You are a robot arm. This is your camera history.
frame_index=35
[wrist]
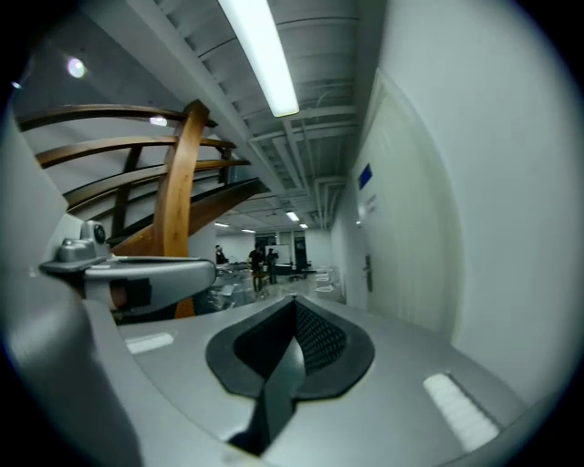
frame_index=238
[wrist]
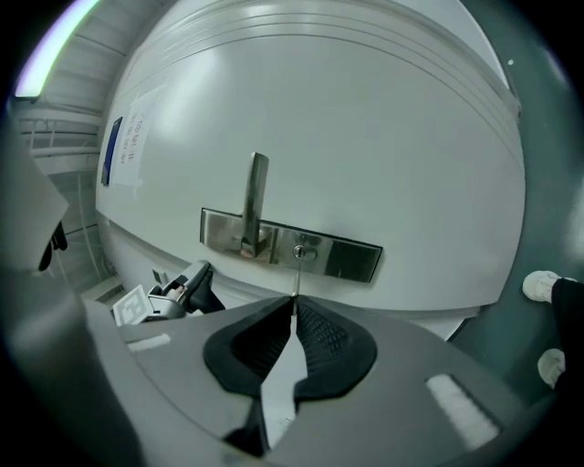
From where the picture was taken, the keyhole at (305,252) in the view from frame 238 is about 21 cm away.
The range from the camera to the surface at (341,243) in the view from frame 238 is 20 cm.
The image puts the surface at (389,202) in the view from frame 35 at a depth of 71 cm.
